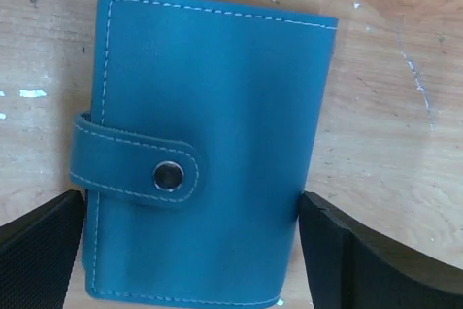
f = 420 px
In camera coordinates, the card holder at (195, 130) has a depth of 5.1 inches.
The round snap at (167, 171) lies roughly 1.0 inches from the fingertips.
